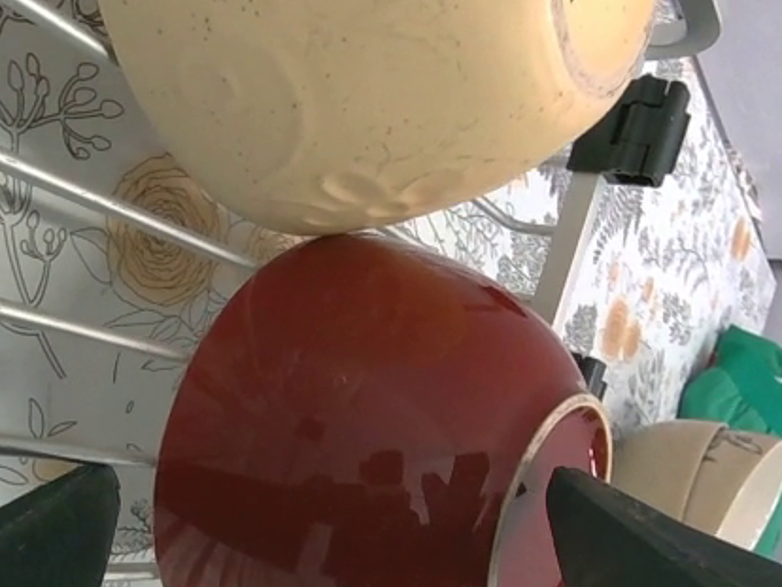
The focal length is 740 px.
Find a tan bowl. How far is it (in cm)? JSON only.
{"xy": [340, 82], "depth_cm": 11.3}
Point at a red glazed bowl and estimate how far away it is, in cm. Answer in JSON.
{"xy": [378, 412], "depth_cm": 13.6}
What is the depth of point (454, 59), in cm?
10.8
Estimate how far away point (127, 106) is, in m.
0.18
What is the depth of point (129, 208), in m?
0.18
